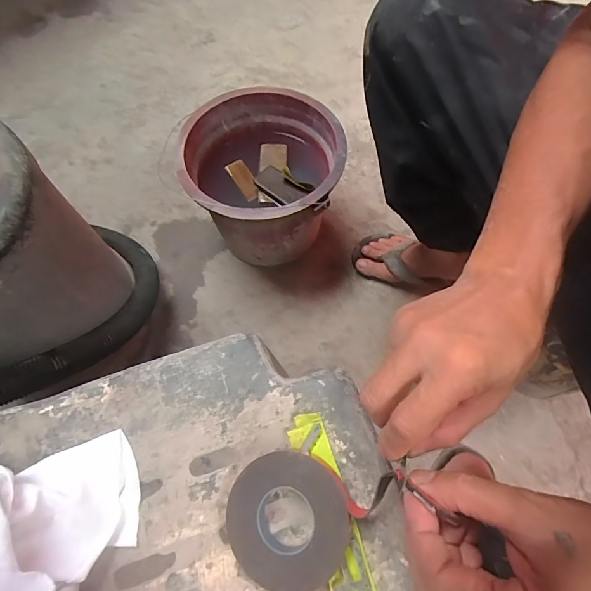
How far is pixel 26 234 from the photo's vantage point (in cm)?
40.2

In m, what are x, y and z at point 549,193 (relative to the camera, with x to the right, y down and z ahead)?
(0.170, -0.068, 0.261)

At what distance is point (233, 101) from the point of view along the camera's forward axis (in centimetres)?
67.1

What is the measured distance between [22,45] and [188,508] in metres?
1.225

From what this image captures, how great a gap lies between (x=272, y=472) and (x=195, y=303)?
0.519 metres

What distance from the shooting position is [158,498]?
11.20 inches

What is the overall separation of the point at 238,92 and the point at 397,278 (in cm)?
42.9

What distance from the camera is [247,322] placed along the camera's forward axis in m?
0.736

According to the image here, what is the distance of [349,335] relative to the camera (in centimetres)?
71.8

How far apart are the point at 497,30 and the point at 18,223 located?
0.481 metres

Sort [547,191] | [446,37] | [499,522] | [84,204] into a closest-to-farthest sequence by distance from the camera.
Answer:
1. [499,522]
2. [547,191]
3. [446,37]
4. [84,204]

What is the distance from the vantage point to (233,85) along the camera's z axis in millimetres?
952

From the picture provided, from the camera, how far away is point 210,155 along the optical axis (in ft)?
2.313

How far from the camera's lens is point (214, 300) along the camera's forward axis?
0.750 meters

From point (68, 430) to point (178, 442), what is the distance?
8.2 centimetres

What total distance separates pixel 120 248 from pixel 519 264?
691mm

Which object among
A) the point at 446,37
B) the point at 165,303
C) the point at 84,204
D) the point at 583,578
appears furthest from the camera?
the point at 84,204

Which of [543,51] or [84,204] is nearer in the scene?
[543,51]

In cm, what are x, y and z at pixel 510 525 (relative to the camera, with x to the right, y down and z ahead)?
(10.6, 11.4, 19.2)

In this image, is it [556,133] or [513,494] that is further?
[556,133]

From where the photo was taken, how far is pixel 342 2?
3.400 feet

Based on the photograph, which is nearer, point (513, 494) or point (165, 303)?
point (513, 494)

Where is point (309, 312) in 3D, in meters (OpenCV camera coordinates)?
(0.026, 0.032, 0.735)
